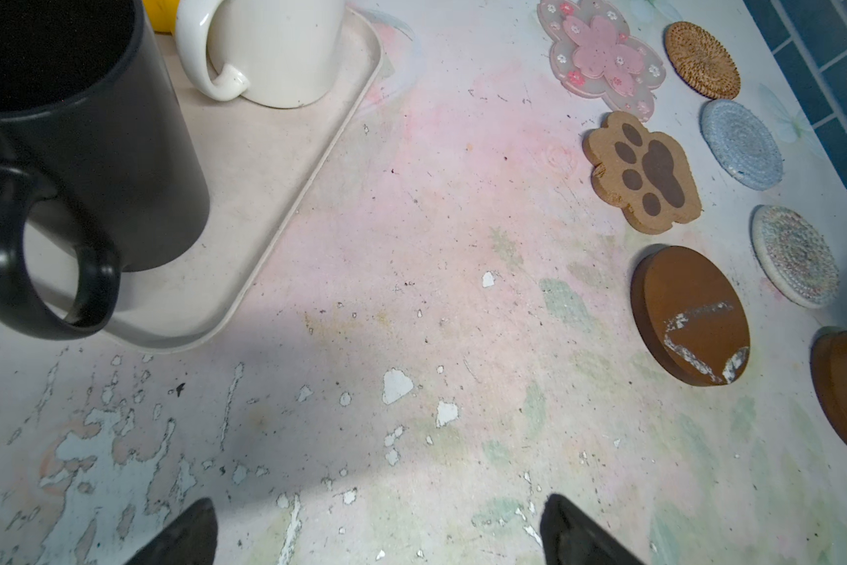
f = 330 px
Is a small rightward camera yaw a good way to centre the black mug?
no
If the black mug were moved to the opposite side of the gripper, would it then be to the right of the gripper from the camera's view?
yes
